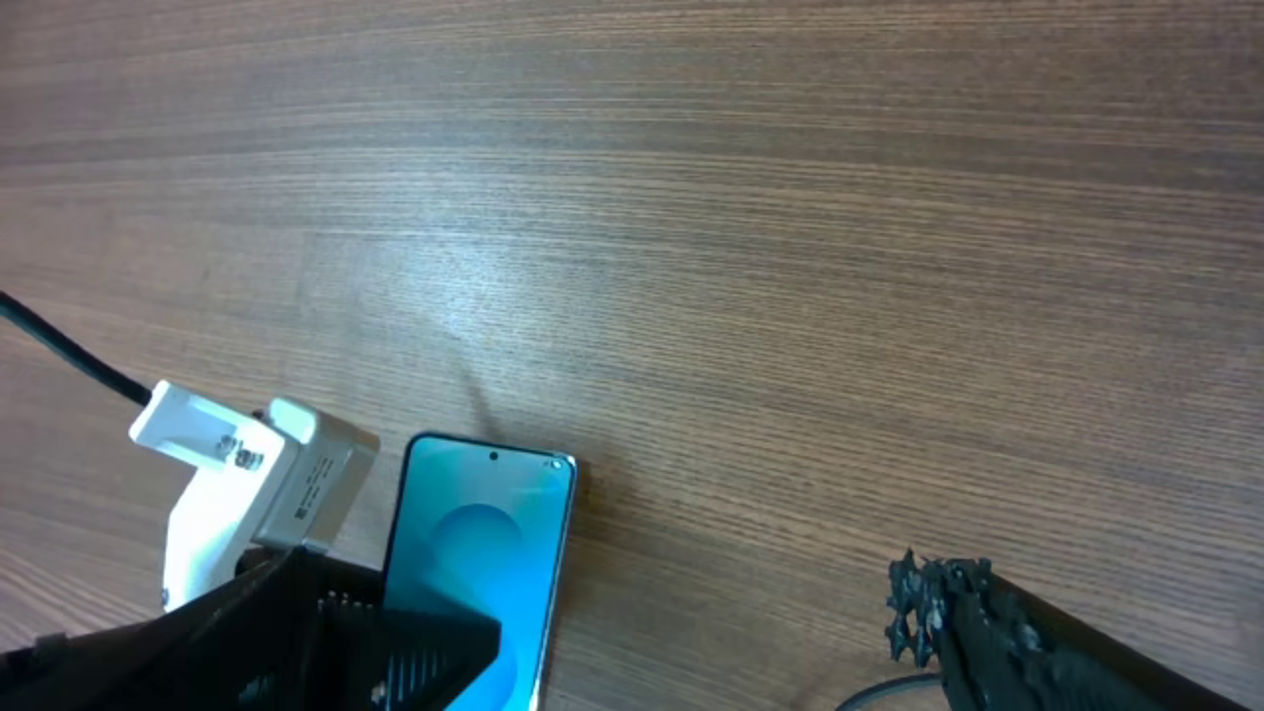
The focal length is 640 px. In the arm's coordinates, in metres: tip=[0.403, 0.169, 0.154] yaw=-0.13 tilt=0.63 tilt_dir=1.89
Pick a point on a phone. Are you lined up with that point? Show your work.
Phone: at (484, 492)
Spot straight below the gripper: (752, 496)
Gap right in the image ≈ -0.101 m
Gap up in the image ≈ 0.000 m
Image right, in the arm's axes = (cos(yaw), sin(yaw)) = (cos(-0.13), sin(-0.13)) = (0.992, -0.130)
Image up, in the arm's axes = (-sin(yaw), cos(yaw)) = (0.130, 0.992)
Move = gap right · image right + gap up · image up = -0.101 · (0.992, -0.130) + 0.000 · (0.130, 0.992) = (-0.100, 0.013) m
Target = tip + move = (0.403, 0.169) + (-0.100, 0.013) = (0.303, 0.182) m
Distance to move = √((-0.100)² + 0.013²) = 0.101 m
Lined up (within 0.02 m)? 0.101 ≥ 0.02, so no
